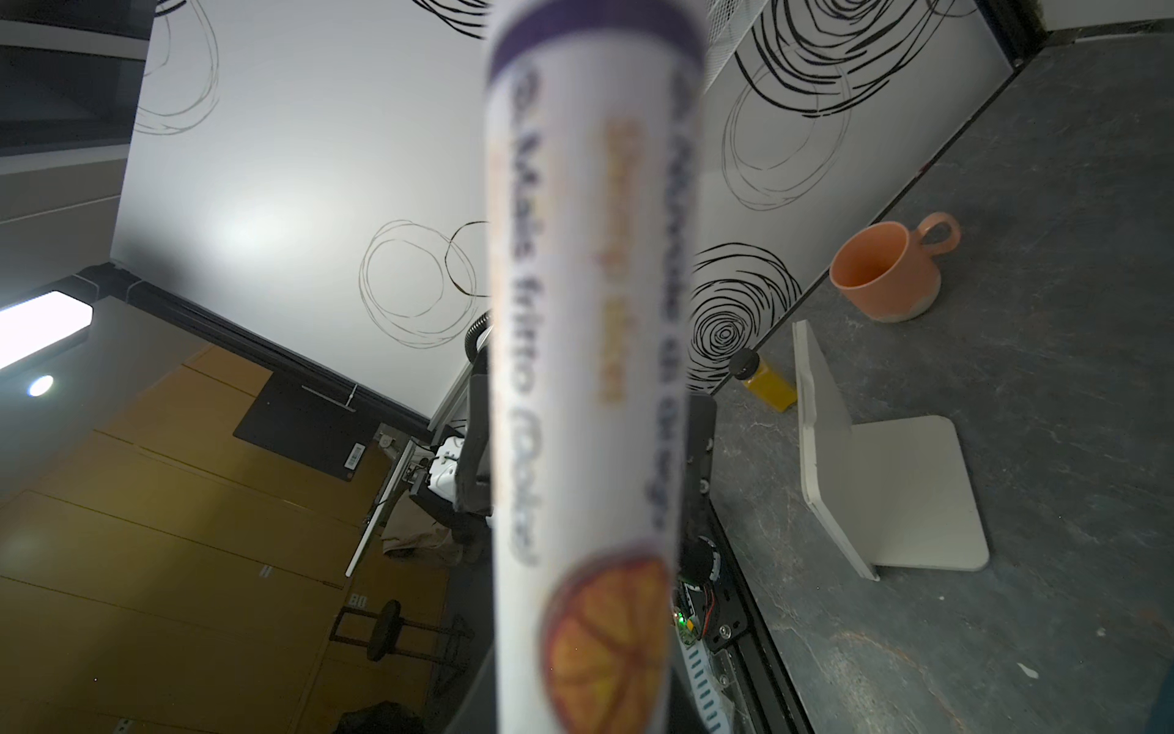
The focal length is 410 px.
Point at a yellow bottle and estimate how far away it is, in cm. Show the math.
Position in the image: (768, 386)
Edges: (734, 355), (789, 406)
Size in the image = √((789 − 734)² + (406 − 355)²) = 75 px
Physical size ≈ 11.3 cm
Distance = focal length × physical size ÷ size in the image = 410 × 11.3 ÷ 75 = 61.8 cm
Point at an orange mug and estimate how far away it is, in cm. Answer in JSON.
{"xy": [899, 296], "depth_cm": 48.8}
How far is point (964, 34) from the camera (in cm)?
58.0
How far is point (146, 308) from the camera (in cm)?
65.3
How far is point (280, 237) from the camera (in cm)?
64.0
